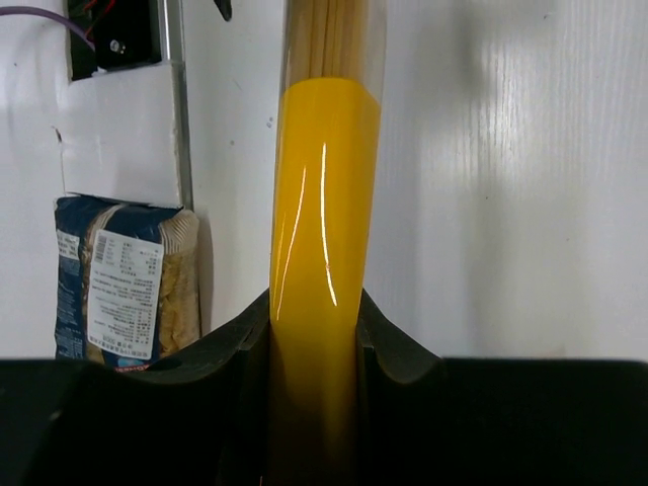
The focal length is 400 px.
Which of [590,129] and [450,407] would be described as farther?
[590,129]

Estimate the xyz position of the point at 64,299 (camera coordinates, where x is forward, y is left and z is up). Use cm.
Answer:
(33.6, 23.0, -5.1)

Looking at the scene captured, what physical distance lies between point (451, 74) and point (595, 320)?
20.1cm

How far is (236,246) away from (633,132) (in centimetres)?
31.2

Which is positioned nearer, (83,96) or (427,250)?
(427,250)

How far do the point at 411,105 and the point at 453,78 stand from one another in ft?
0.112

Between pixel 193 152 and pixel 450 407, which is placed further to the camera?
pixel 193 152

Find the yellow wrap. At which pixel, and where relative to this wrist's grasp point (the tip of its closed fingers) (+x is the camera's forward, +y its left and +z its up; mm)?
(324, 204), offset (-61, -4, 27)

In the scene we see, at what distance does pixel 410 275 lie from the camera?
312 mm

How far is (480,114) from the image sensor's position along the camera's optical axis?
0.282m

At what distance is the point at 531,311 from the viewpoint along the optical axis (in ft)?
0.940

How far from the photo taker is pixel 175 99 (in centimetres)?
36.1

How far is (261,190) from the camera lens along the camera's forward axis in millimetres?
347

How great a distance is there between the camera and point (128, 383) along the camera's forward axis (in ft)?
0.132

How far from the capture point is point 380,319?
0.345 ft

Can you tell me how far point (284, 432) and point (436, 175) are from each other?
0.795ft

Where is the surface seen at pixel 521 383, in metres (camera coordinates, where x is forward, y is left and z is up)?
(0.033, -0.016, -0.012)

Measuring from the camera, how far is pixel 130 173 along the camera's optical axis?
386mm
